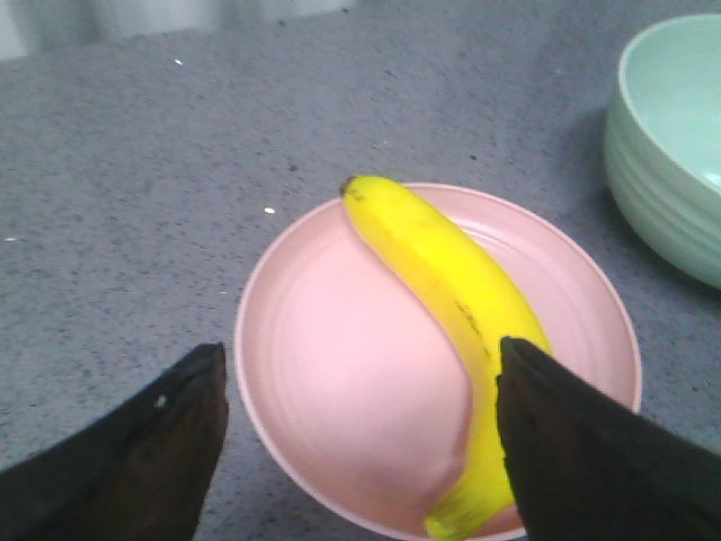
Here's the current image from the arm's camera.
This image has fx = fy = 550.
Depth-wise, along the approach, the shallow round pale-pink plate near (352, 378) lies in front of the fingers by 15 cm.
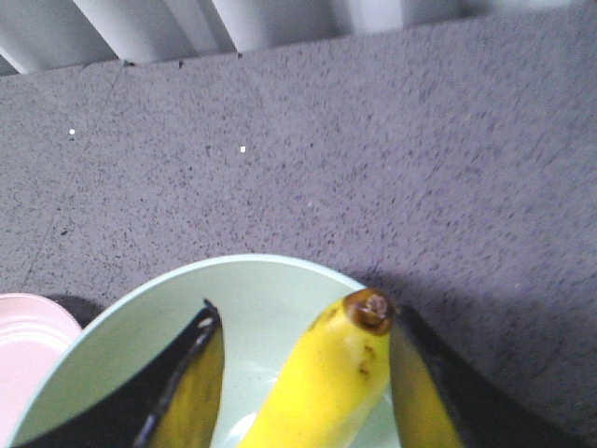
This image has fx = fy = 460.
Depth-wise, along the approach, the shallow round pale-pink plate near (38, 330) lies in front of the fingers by 17 cm.
